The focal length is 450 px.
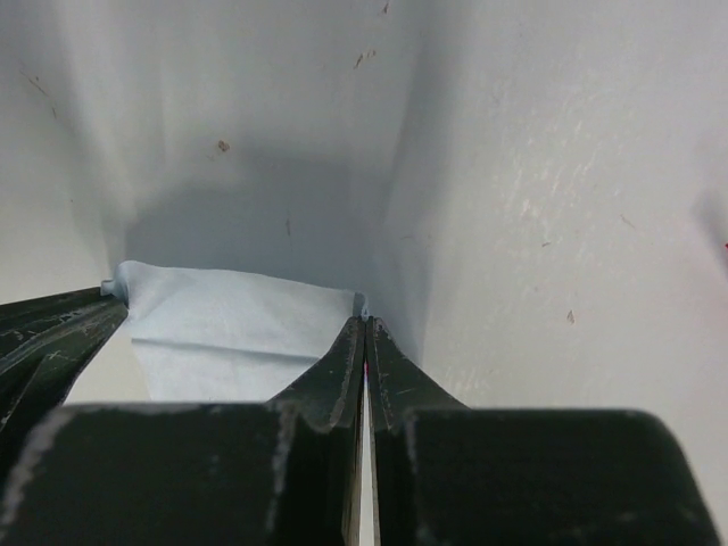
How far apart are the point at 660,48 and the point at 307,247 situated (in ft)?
0.419

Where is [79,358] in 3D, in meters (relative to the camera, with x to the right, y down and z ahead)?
(-0.098, 0.028, 0.149)

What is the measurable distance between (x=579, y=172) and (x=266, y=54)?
10.7 cm

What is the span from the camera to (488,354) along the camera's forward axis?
0.184 meters

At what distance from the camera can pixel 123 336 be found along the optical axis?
0.212m

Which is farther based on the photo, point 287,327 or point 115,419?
point 287,327

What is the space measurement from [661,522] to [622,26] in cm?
13.6

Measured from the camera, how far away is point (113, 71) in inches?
5.94

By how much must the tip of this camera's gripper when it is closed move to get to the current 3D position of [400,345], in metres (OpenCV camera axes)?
(0.015, 0.013, 0.040)

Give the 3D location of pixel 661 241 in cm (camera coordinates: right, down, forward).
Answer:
(9.9, -1.2, 15.0)

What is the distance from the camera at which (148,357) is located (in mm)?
216

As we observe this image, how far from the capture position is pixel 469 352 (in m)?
0.185

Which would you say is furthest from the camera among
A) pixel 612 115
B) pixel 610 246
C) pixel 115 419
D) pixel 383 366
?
pixel 610 246

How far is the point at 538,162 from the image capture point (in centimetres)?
14.4

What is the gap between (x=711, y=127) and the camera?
0.131 meters

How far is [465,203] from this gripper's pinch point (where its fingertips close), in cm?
5.5

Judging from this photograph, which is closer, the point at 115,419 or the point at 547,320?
the point at 115,419

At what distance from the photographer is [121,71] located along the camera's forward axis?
0.493 ft

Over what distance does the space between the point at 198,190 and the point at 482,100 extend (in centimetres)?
10.7

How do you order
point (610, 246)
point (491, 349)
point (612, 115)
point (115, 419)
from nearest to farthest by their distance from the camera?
1. point (115, 419)
2. point (612, 115)
3. point (610, 246)
4. point (491, 349)

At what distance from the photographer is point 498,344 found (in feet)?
0.594

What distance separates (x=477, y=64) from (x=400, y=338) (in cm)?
10.7

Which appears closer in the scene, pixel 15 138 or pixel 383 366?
pixel 383 366

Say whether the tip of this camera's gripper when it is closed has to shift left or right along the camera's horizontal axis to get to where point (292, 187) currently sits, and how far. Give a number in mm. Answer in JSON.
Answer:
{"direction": "left", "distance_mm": 27}

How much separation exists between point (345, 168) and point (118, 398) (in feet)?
0.601

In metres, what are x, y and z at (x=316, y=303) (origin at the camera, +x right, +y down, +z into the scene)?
(-0.022, 0.011, 0.185)

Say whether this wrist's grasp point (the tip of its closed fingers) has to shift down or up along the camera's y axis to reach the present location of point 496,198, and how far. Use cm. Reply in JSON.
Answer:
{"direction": "up", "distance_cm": 4.3}
